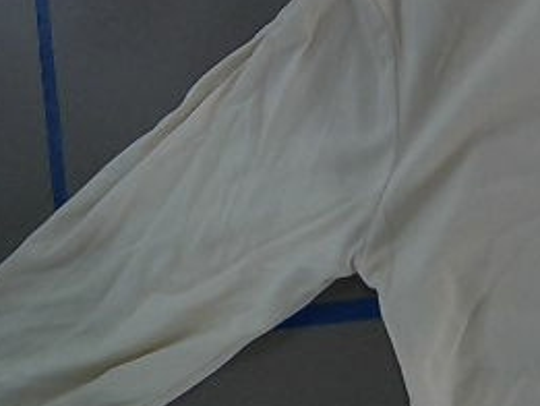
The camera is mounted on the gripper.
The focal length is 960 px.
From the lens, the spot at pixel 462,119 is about 16.4 in away.
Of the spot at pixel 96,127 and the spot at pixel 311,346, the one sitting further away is the spot at pixel 96,127.
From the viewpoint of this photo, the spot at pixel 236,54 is 18.9 in away.
